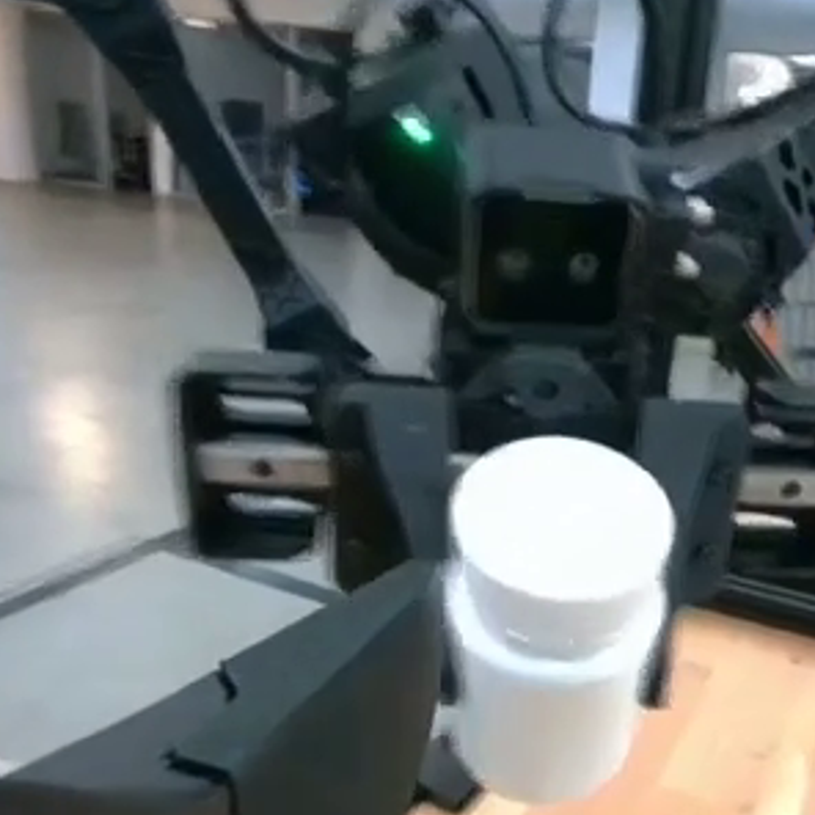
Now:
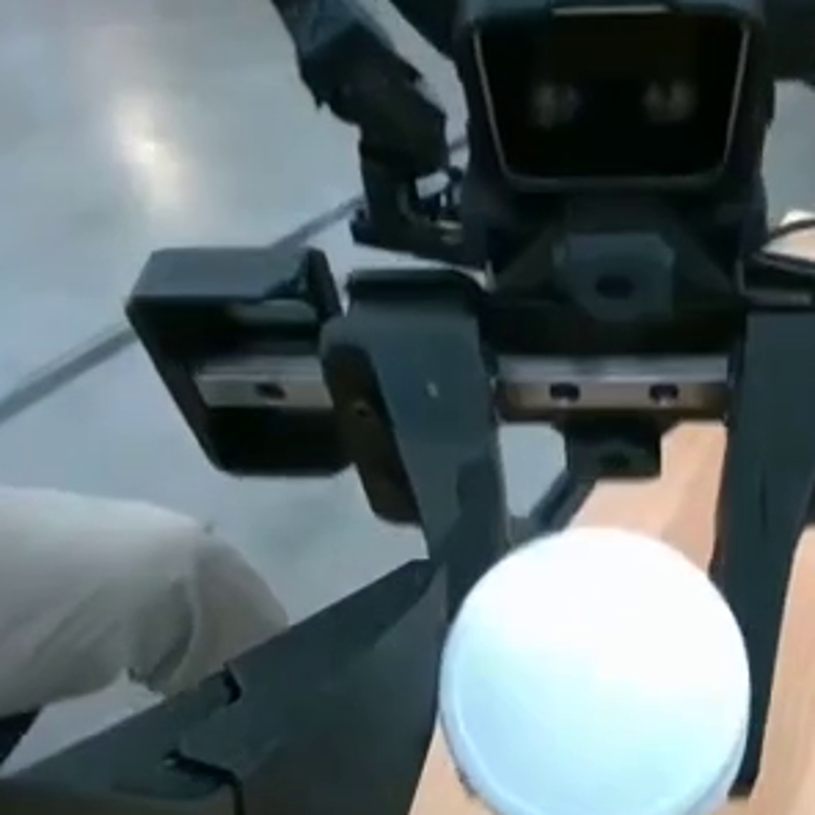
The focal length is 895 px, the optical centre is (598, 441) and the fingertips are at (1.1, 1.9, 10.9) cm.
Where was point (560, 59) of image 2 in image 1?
[522, 231]
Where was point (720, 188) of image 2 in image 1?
[615, 339]
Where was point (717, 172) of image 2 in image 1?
[612, 326]
